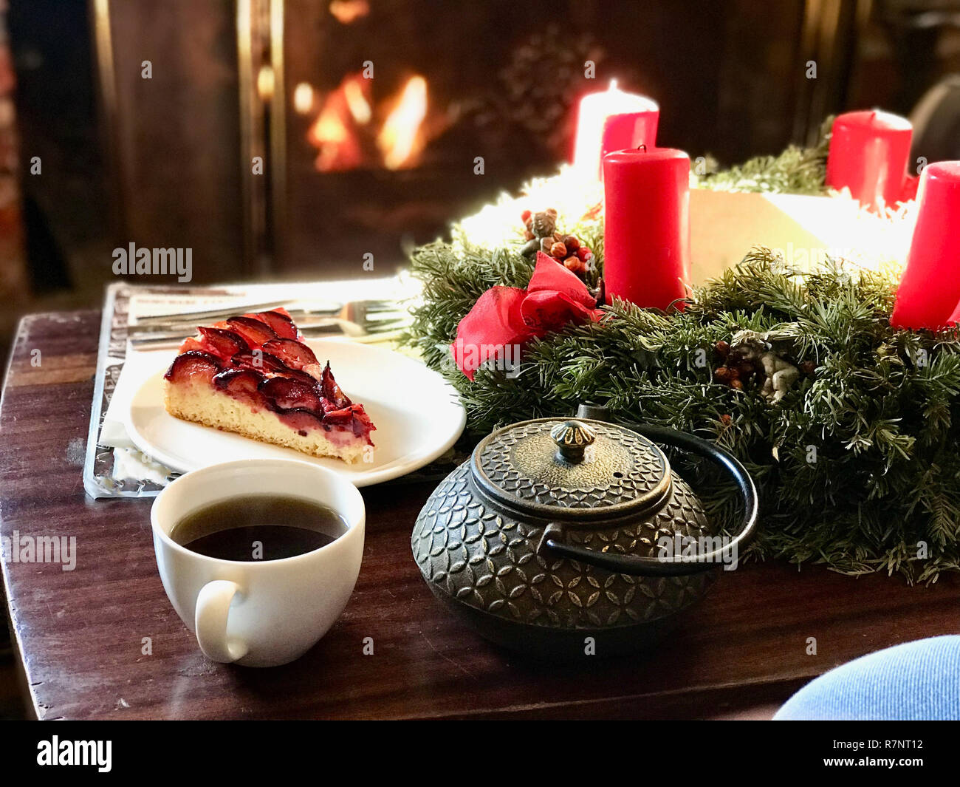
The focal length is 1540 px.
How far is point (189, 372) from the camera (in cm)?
92.7
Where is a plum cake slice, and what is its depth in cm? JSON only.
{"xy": [265, 387], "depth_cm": 91.3}
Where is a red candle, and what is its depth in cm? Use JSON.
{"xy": [647, 226], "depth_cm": 88.0}
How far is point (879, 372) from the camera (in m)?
0.791
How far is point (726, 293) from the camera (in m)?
0.878
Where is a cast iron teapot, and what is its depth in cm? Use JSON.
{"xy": [576, 534], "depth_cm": 69.8}
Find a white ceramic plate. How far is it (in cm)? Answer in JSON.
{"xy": [363, 377], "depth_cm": 98.9}
